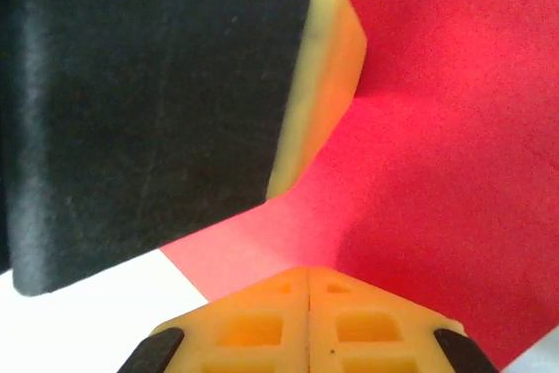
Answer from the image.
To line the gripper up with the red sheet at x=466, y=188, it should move 1.3 in to the right and 1.0 in up.
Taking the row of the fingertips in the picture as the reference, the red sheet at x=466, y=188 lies above it.
